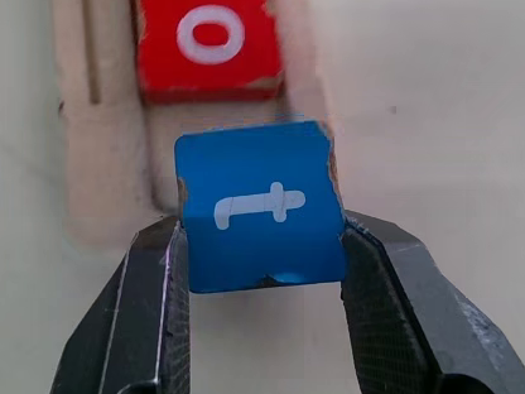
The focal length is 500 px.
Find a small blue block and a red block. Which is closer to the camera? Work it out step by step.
Small blue block: at (261, 203), depth ≈ 9.5 cm
Red block: at (207, 29), depth ≈ 11.5 cm
Depths: 9.5 < 11.5
Answer: small blue block
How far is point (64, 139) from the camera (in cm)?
11.4
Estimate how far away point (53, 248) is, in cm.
11.4
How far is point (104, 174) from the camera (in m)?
0.113
